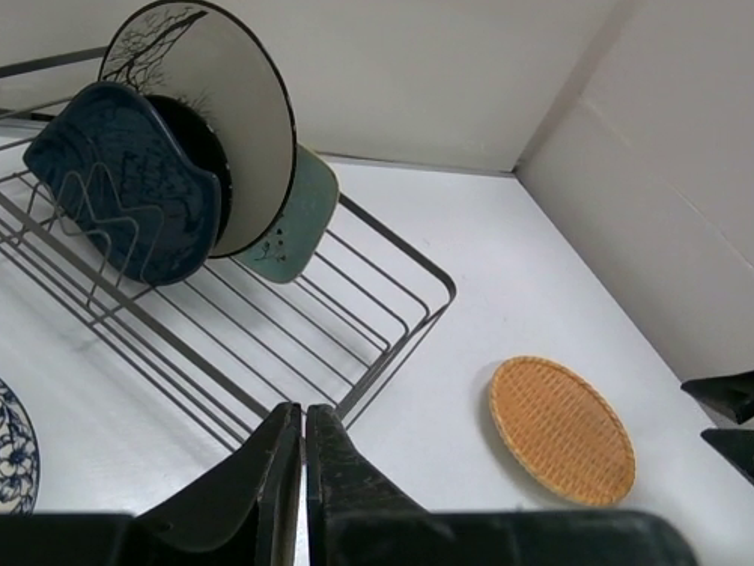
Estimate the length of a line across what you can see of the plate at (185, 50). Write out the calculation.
Actual size ≈ 19.7 cm
Edges: (146, 6), (277, 215)
Size in pixels = √((277 − 146)² + (215 − 6)²) = 247 px
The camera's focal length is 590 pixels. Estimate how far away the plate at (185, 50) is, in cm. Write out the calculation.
Distance from the camera = focal length × actual size ÷ size in pixels = 590 × 19.7 ÷ 247 = 47.1 cm
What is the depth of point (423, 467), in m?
0.535
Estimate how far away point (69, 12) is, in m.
0.559
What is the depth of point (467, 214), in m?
0.846
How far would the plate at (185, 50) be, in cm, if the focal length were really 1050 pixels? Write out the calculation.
Distance from the camera = focal length × actual size ÷ size in pixels = 1050 × 19.7 ÷ 247 = 83.7 cm
